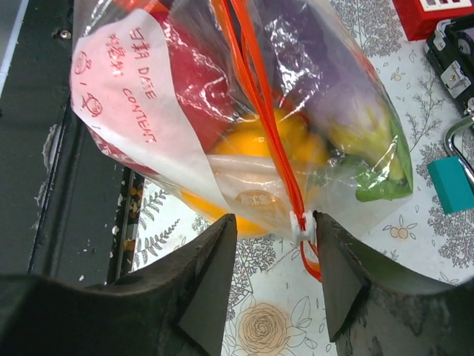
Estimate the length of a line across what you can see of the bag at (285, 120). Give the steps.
True size ≈ 13.6 cm
Edges: (83, 120), (398, 120)
Size in pixels = 398 − 83 = 315 px
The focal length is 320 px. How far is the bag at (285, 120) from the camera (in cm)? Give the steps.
Depth = focal length × true size / size in pixels = 320 × 13.6 / 315 = 13.8 cm
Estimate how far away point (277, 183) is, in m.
0.134
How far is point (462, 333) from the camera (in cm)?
3.9
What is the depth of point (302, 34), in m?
0.125
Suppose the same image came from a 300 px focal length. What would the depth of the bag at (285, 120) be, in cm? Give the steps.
Depth = focal length × true size / size in pixels = 300 × 13.6 / 315 = 13.0 cm
